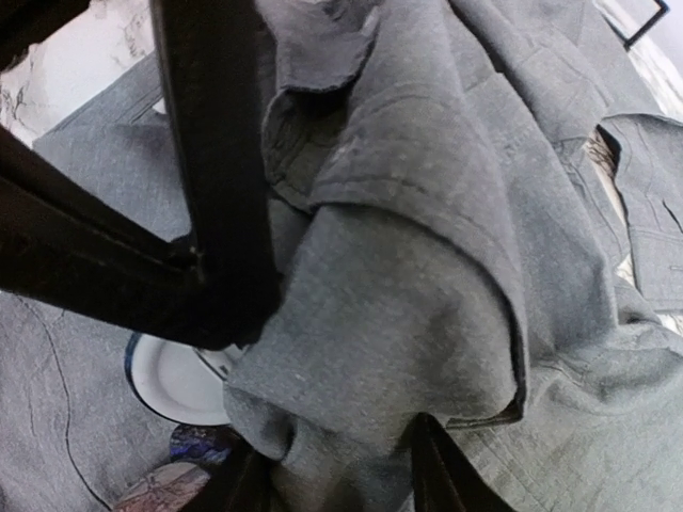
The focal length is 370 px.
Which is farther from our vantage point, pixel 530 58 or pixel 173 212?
pixel 530 58

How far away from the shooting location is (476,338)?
0.069 metres

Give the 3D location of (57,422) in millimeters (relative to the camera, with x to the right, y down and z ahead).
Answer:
(-109, 67, 106)

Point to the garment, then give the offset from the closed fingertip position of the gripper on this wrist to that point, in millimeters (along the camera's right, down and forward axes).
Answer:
(427,213), offset (17, -59, -25)

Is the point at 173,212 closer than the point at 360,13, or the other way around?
the point at 173,212

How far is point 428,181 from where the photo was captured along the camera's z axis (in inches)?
2.83

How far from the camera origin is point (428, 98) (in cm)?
8.7

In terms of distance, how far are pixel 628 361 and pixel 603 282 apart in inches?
1.68

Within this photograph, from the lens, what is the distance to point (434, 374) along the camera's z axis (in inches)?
2.74

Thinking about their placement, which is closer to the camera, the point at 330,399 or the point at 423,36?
the point at 330,399

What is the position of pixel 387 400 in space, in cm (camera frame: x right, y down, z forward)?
(1.1, 2.9, 6.8)

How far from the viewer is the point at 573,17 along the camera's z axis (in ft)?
0.602

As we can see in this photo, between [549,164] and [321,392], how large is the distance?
134mm

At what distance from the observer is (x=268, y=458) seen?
0.244ft

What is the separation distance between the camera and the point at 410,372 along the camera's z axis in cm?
6.9

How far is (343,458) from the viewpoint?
6.9 centimetres

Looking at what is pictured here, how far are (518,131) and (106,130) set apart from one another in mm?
169

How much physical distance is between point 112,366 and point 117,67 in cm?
14.6
